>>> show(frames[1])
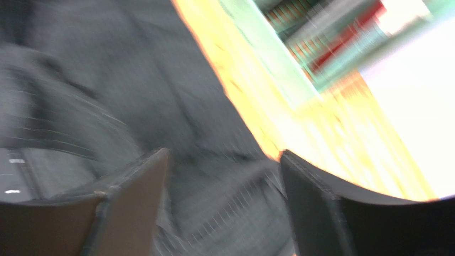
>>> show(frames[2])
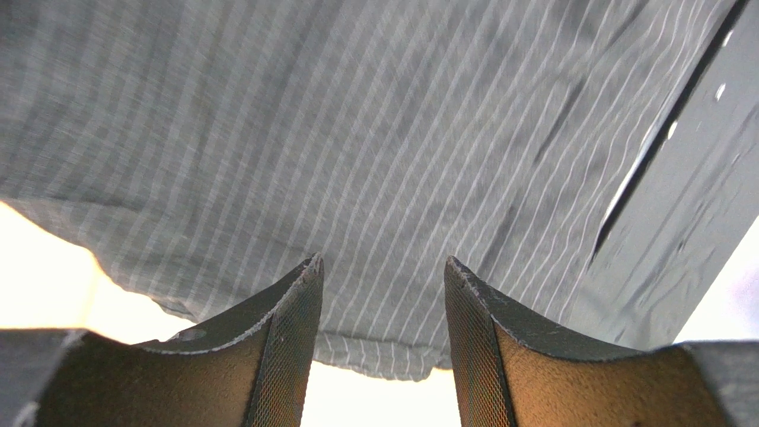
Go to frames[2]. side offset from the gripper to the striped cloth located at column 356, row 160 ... 19 mm left
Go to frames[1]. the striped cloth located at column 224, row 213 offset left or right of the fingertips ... 1 mm right
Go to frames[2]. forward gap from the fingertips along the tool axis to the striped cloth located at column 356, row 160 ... 116 mm
